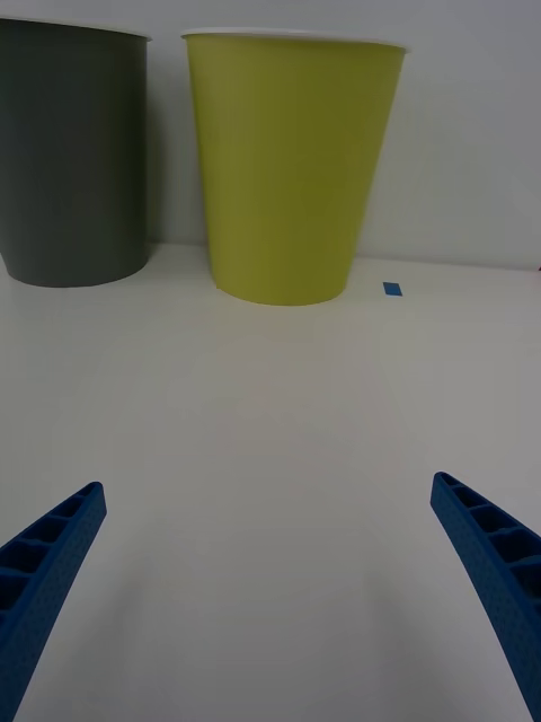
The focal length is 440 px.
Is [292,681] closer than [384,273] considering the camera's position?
Yes

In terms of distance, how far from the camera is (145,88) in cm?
44.2

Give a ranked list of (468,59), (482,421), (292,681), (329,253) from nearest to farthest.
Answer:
1. (292,681)
2. (482,421)
3. (329,253)
4. (468,59)

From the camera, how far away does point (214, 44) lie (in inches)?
13.16

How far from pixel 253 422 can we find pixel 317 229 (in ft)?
0.684

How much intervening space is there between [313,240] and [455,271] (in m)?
0.255

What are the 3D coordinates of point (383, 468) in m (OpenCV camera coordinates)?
(0.071, 0.066, 0.271)

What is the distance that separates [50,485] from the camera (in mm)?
245

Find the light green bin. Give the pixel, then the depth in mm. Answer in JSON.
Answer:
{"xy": [292, 169], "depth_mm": 376}

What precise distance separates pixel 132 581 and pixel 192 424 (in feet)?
0.367

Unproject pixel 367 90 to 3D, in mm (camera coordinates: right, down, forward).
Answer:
(79, -216, 348)

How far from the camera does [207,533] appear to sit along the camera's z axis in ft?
0.741

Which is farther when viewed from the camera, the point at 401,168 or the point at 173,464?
the point at 401,168

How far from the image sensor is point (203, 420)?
30.0 centimetres

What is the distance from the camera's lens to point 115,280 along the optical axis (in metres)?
0.493

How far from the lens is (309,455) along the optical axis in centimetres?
27.7

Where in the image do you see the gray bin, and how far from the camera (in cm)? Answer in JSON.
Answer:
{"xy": [72, 158], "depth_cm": 40.5}

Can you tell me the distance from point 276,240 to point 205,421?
20.1cm

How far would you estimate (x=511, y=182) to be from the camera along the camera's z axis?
542 millimetres
